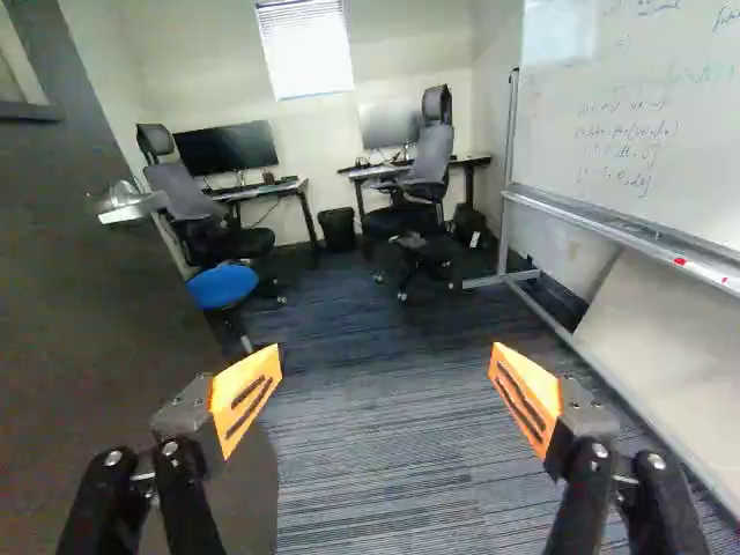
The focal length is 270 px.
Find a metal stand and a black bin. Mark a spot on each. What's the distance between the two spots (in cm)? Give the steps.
Metal stand: pixel (508, 175), depth ≈ 153.2 cm
Black bin: pixel (339, 227), depth ≈ 276.6 cm
Gap in the image plane ≈ 113.1 cm
Depth gap = 276.6 − 153.2 = 123.4 cm
Straight-line distance = √(gap in the image plane² + depth gap²) = √(113.1² + 123.4²) = 167.4 cm
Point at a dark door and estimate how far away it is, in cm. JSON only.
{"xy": [81, 301], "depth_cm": 39.0}
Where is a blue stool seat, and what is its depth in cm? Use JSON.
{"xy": [222, 287], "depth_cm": 116.4}
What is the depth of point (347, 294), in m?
2.091
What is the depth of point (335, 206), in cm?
293.0
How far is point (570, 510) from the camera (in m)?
0.083
